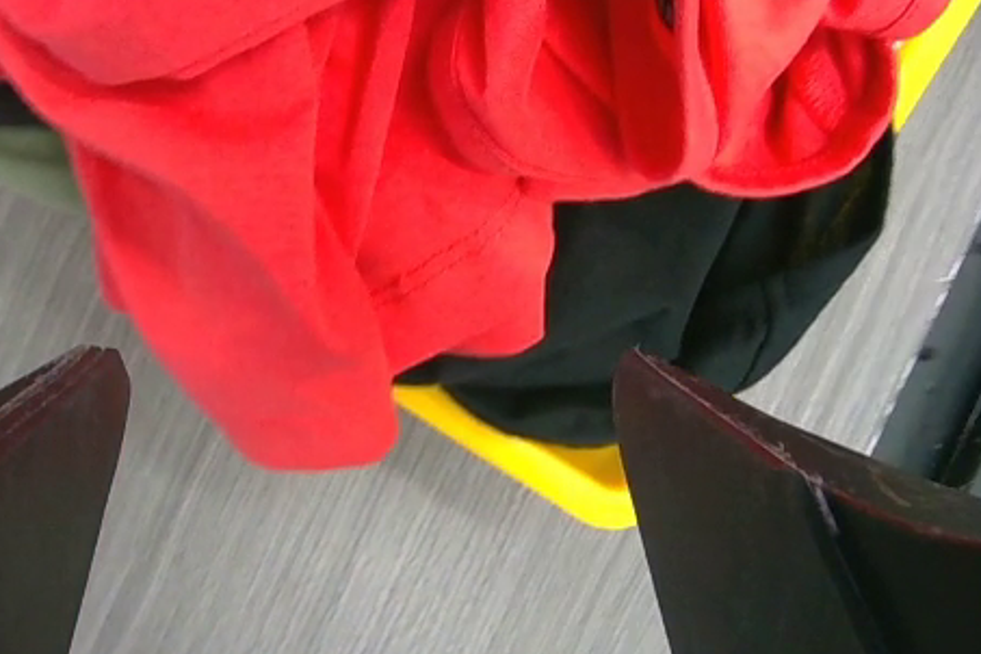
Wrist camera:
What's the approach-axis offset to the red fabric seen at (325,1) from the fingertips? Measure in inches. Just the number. 1.6
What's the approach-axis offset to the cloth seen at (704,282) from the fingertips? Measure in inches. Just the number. 2.5
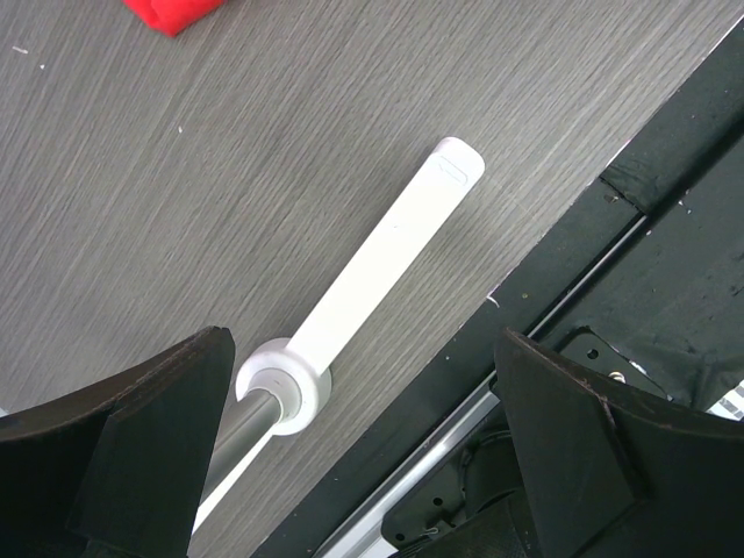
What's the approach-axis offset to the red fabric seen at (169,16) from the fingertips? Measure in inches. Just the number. 8.0
